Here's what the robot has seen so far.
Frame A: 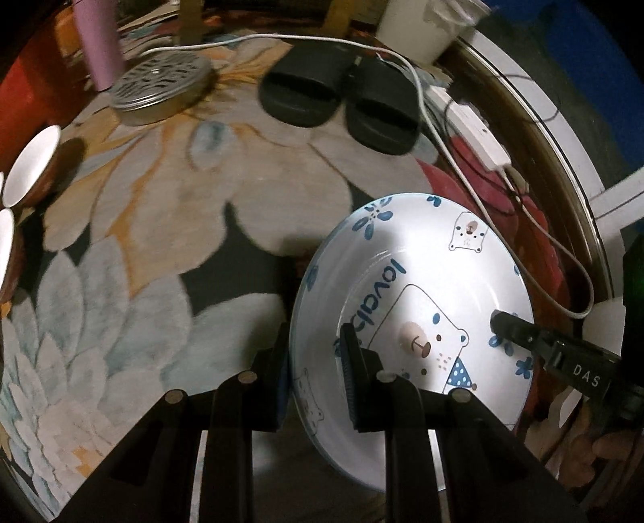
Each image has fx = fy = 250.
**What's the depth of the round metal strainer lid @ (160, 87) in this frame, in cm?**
17 cm

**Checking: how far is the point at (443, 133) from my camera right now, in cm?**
31 cm

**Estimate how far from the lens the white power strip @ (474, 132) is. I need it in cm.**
30 cm

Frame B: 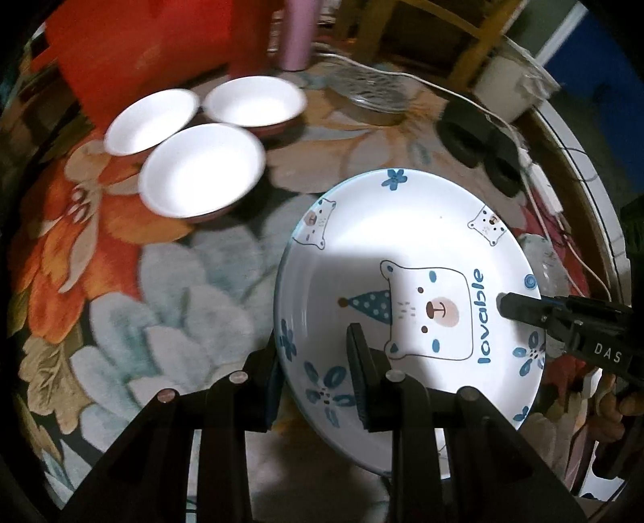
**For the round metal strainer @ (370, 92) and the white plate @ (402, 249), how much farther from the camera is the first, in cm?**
13 cm

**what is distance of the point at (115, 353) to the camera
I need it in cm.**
16 cm

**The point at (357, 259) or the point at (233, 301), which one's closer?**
the point at (357, 259)

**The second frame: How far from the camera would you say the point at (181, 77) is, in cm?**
24 cm

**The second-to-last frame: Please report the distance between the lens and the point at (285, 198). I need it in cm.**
21 cm

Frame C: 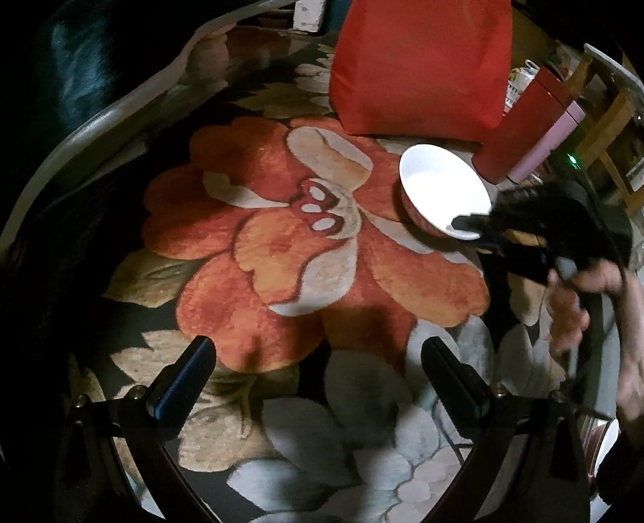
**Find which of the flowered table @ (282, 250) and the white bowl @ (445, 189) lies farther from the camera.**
the white bowl

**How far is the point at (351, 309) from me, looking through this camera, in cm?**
21 cm

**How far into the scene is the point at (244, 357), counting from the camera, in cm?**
18 cm

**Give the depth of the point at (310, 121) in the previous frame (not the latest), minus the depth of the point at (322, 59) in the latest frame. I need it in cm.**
-10 cm

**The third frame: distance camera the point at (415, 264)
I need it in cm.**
23 cm

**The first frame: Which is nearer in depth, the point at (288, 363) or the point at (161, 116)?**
the point at (288, 363)

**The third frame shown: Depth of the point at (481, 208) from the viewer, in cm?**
23 cm

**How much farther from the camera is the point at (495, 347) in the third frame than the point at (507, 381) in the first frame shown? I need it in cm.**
8 cm

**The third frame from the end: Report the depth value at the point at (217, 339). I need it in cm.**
17 cm

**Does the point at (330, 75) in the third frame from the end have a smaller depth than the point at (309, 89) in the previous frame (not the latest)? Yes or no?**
yes

